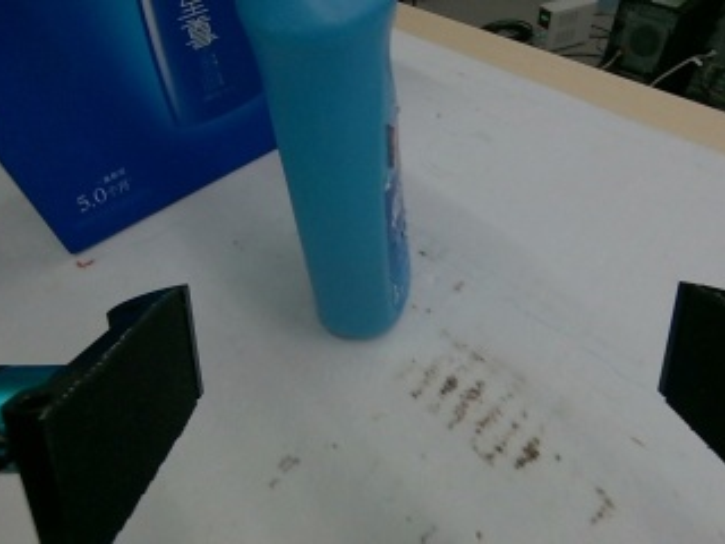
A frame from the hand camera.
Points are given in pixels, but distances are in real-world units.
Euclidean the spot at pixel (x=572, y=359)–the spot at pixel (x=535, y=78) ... 31 centimetres.
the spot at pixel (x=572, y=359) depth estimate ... 24 centimetres.
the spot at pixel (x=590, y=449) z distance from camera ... 21 centimetres.
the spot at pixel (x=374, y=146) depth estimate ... 17 centimetres.
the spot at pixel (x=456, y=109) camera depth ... 39 centimetres.
